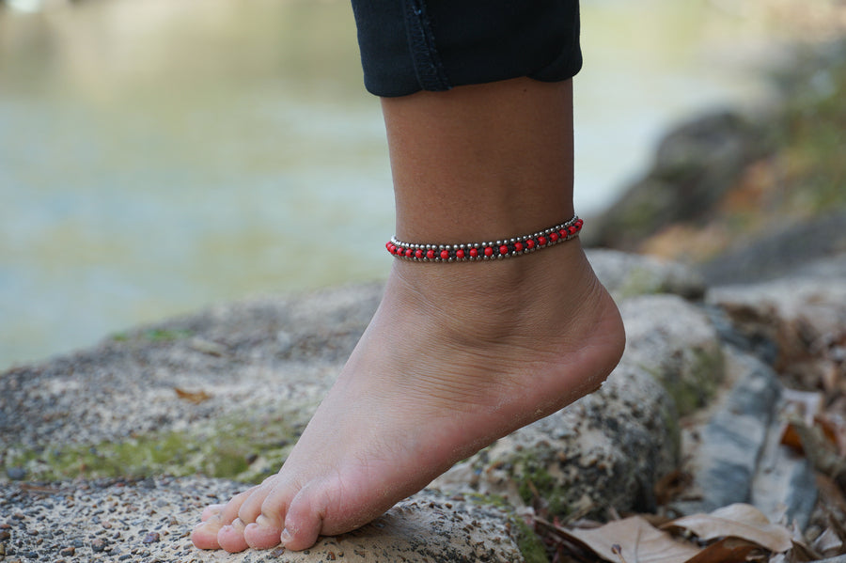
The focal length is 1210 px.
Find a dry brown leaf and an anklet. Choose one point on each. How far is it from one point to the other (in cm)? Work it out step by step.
Dry brown leaf: at (737, 526), depth ≈ 59.7 cm
Anklet: at (486, 247), depth ≈ 53.3 cm
Difference in the image plane ≈ 18.6 cm
Depth difference = 59.7 − 53.3 = 6.4 cm
Distance = √(difference in the image plane² + depth difference²) = √(18.6² + 6.4²) = 19.7 cm
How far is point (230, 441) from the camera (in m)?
0.68
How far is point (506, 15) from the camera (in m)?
0.48
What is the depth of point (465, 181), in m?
0.52
